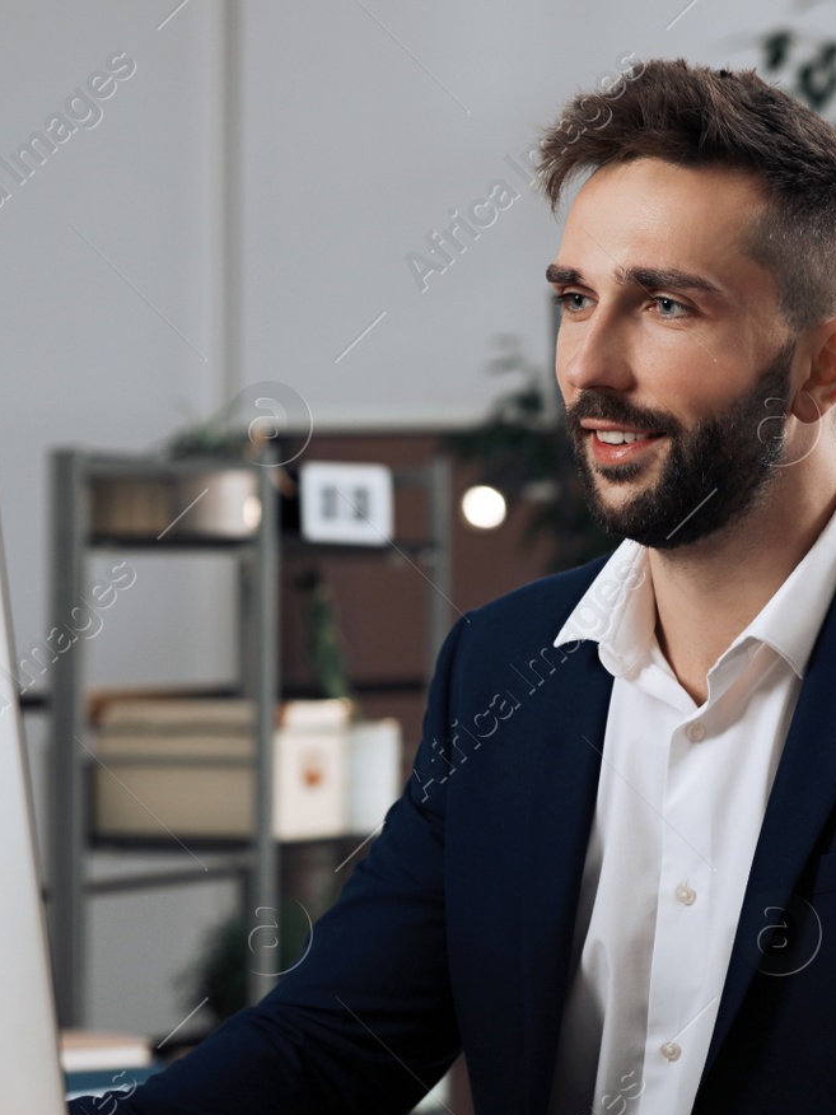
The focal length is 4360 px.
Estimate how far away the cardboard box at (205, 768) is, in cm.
646.4
